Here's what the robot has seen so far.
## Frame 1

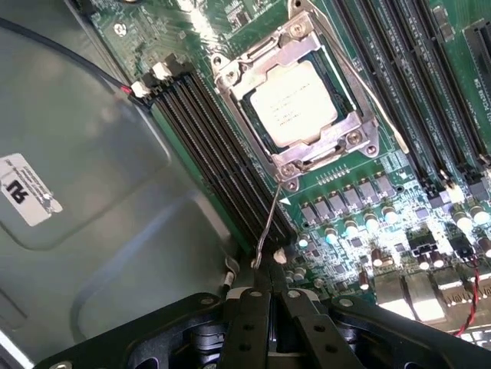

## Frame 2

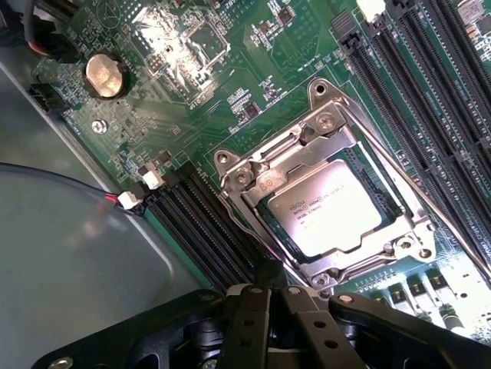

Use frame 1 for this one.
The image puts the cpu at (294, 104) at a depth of 7 inches.
